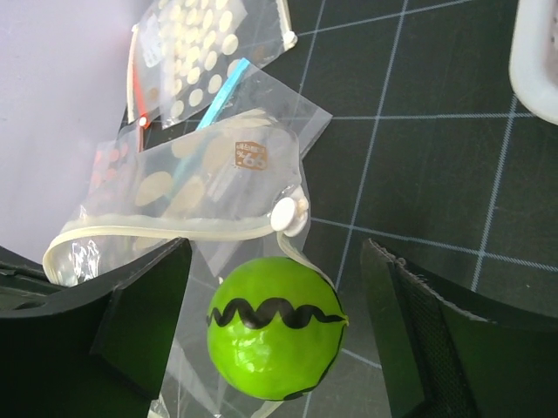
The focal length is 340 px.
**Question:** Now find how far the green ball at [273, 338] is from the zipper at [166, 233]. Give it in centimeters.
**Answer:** 7.2 cm

